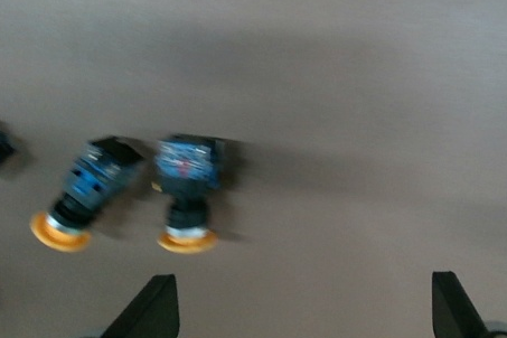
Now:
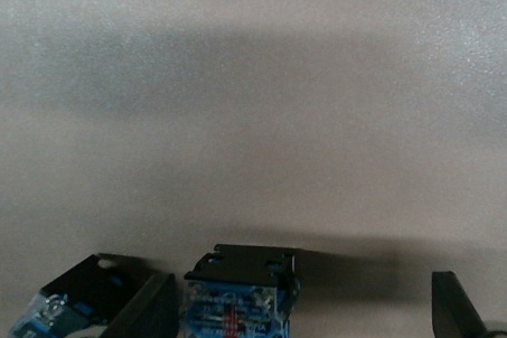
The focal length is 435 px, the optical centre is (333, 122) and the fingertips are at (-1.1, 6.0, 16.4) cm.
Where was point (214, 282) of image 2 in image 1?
[174, 143]
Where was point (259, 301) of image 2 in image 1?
[199, 155]
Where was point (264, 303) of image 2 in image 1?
[202, 156]
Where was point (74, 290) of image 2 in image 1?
[105, 147]
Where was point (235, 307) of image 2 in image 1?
[185, 157]
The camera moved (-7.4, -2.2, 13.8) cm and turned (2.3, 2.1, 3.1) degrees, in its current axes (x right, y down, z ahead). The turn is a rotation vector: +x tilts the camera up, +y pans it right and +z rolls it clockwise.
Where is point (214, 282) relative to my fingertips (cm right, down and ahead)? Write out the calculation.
In image 1: (174, 143)
Lens distortion: small
Without the rotation = (174, 143) rotated by (-2.3, -2.1, -3.1) degrees = (157, 170)
Parallax in y = 170 - 282 = -112 px
Pixels from centre = 170 - 122 = 48 px
Depth = (focal length × move down - pixels from centre × move ahead) / parallax = (435 × (-2.2) - 48 × 13.8) / (-112) = (-957 - 662.4) / (-112) = -1619.4 / (-112) = 14.5 cm
Right of the camera = (x - centre x) × depth / focal length = (214 - 333) × 14.5 / 435 = -4.0 cm
Down from the camera = (y - centre y) × depth / focal length = (282 - 122) × 14.5 / 435 = 5.3 cm
Offset = (right, down, depth) - fingertips = (-4.0, 5.3, 14.5) - (-1.1, 6.0, 16.4) = (-2.9, -0.7, -1.9) cm
Between the fingers? maybe
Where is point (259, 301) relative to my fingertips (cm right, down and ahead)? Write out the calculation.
In image 1: (199, 155)
Lens distortion: small
Without the rotation = (199, 155) rotated by (-2.3, -2.1, -3.1) degrees = (183, 181)
Parallax in y = 181 - 301 = -120 px
Pixels from centre = 181 - 122 = 59 px
Depth = (focal length × move down - pixels from centre × move ahead) / parallax = (435 × (-2.2) - 59 × 13.8) / (-120) = (-957 - 814.2) / (-120) = -1771.2 / (-120) = 14.8 cm
Right of the camera = (x - centre x) × depth / focal length = (259 - 333) × 14.8 / 435 = -2.5 cm
Down from the camera = (y - centre y) × depth / focal length = (301 - 122) × 14.8 / 435 = 6.1 cm
Offset = (right, down, depth) - fingertips = (-2.5, 6.1, 14.8) - (-1.1, 6.0, 16.4) = (-1.4, 0.1, -1.6) cm
Between the fingers? yes
